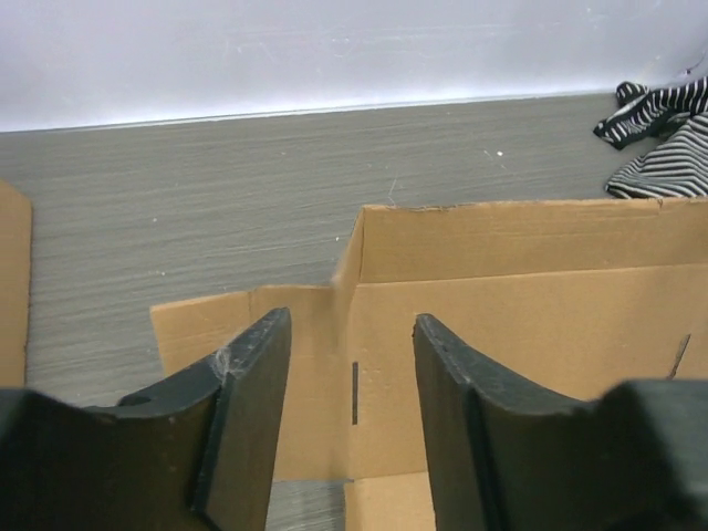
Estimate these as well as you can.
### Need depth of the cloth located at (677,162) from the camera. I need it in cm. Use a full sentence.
In camera coordinates, the cloth located at (677,162) has a depth of 54.3 centimeters.

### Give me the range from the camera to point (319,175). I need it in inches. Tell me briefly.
In camera coordinates, point (319,175) has a depth of 20.8 inches.

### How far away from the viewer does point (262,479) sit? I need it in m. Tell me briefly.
Point (262,479) sits 0.107 meters from the camera.

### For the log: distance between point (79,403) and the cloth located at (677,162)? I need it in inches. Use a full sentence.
The straight-line distance between point (79,403) and the cloth located at (677,162) is 28.1 inches.

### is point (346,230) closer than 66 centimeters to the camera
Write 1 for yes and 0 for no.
1

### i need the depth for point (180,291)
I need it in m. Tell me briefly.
Point (180,291) has a depth from the camera of 0.433 meters.

